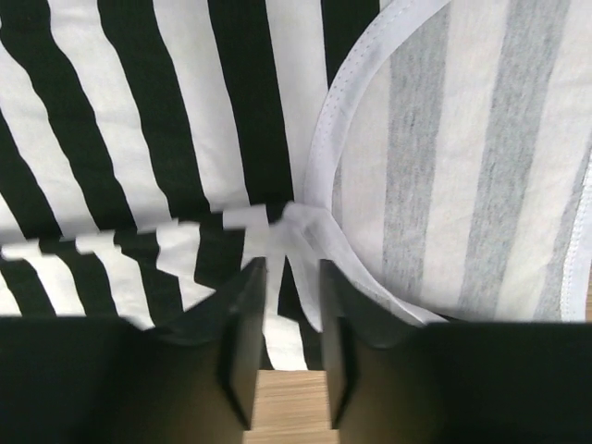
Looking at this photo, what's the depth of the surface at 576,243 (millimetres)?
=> 164 mm
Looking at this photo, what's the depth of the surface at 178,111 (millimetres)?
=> 144 mm
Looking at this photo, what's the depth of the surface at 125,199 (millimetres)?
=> 165 mm
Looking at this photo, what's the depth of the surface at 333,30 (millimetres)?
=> 128 mm
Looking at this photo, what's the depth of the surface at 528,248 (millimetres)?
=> 166 mm
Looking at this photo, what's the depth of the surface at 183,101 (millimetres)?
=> 143 mm
